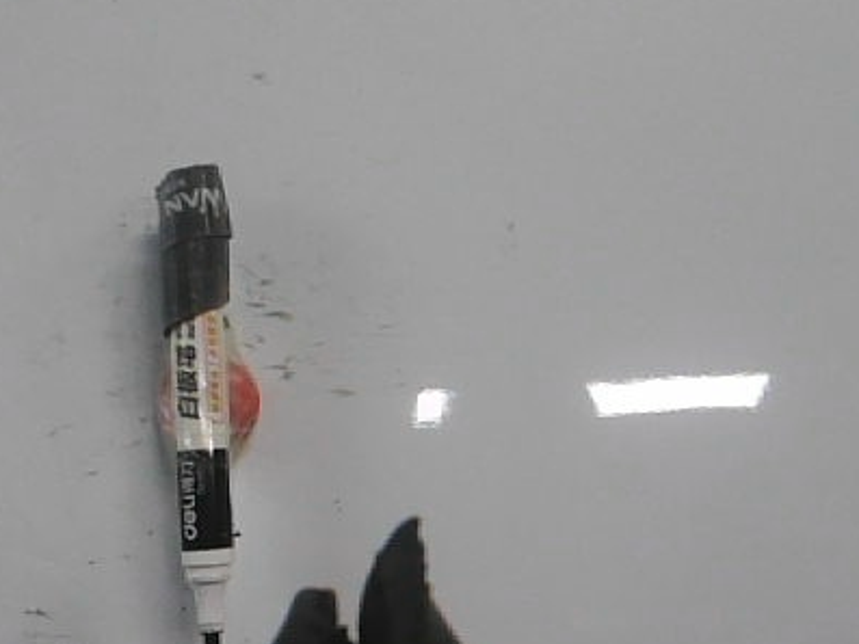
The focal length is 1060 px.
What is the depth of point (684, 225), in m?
0.331
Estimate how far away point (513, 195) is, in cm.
33.0
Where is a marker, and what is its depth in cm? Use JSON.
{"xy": [195, 221], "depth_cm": 29.6}
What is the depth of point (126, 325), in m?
0.322
